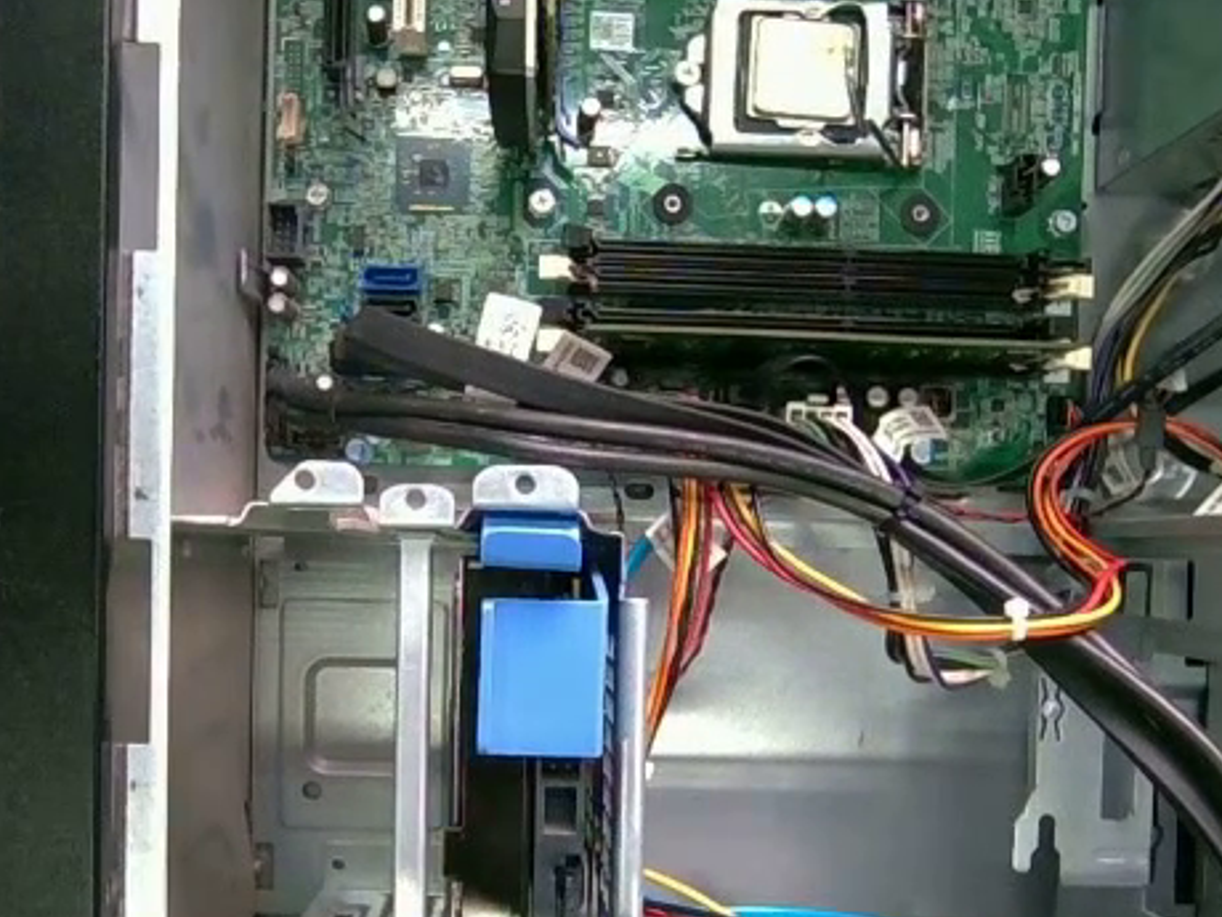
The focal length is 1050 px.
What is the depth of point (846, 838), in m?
0.335
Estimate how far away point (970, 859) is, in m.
0.336
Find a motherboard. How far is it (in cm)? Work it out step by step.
Pixel: (766, 171)
Endpoints: (269, 204), (1082, 204)
Apparent span = 1082 − 269 = 813 px
Actual span ≈ 24.3 cm
Depth = focal length × actual span / apparent span = 1050 × 24.3 / 813 = 31.4 cm
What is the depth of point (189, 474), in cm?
25.6
